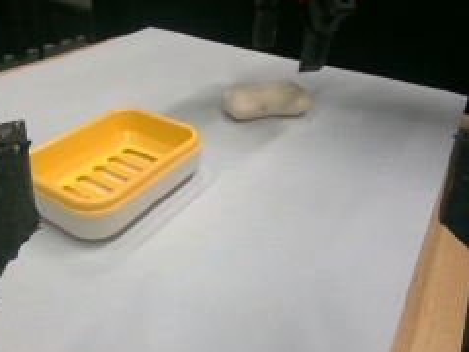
1. Grasp planning: width of the soap bar seen at (274, 100)?
~3.3 cm.
2. The soap bar seen at (274, 100): how long?
~9.4 cm.
3. Need the farther of the yellow soap dish and the soap bar seen at (274, 100) from the camera.
The soap bar.
